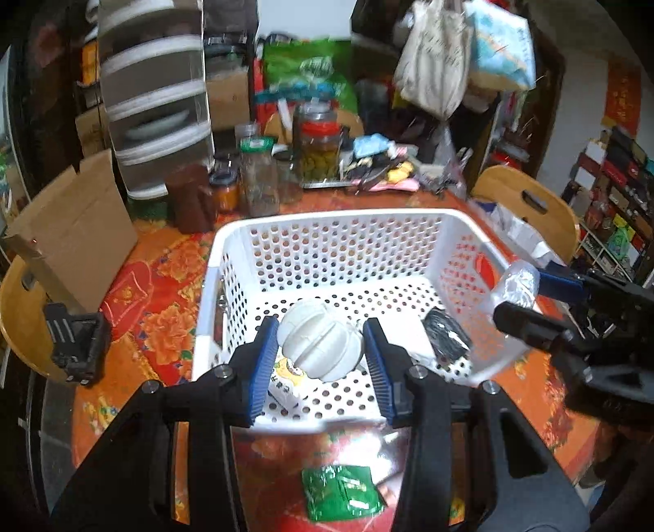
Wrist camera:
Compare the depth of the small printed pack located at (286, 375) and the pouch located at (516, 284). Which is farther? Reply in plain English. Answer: Comparing the small printed pack located at (286, 375) with the pouch located at (516, 284), the object at greater depth is the small printed pack.
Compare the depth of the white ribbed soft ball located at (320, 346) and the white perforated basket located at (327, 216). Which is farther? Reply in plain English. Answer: Comparing the white ribbed soft ball located at (320, 346) with the white perforated basket located at (327, 216), the object at greater depth is the white perforated basket.
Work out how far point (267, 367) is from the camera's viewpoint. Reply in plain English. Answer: Looking through the camera, point (267, 367) is about 9.4 centimetres away.
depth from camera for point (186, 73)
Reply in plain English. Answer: Looking through the camera, point (186, 73) is about 33.5 centimetres away.
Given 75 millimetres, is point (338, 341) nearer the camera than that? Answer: No.
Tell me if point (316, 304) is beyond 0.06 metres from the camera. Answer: Yes.
